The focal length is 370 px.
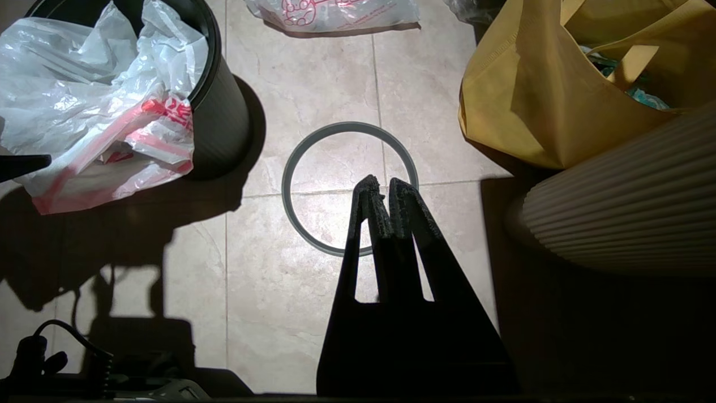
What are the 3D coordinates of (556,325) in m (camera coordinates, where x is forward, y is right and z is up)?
(0.646, 0.354, -0.221)

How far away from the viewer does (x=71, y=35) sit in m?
0.469

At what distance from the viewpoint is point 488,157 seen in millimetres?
712

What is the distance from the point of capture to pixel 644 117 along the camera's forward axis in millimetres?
380

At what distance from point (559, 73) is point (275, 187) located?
49.2cm

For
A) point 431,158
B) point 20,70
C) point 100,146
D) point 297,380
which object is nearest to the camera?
point 100,146

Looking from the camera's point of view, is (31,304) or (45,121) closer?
(45,121)

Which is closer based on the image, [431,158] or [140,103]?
[140,103]

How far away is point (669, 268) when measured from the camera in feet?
1.381

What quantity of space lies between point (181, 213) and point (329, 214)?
0.909 ft

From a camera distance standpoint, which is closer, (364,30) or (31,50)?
(31,50)

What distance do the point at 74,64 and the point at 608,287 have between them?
91.0 centimetres

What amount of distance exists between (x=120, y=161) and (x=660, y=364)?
0.887 metres

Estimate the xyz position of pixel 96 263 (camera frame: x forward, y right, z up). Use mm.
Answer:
(666, -479, -114)

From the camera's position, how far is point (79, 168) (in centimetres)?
35.2

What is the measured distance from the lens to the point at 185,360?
0.631 meters

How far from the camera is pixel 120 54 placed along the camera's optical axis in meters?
0.495

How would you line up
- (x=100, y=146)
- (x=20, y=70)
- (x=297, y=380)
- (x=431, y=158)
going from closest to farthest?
(x=100, y=146), (x=20, y=70), (x=297, y=380), (x=431, y=158)

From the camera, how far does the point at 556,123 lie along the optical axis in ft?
1.770

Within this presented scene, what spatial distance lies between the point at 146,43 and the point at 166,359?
18.55 inches

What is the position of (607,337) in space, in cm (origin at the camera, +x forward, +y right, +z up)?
(64.4, 44.4, -24.2)

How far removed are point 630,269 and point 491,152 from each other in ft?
1.036

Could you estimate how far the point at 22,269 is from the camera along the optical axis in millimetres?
663
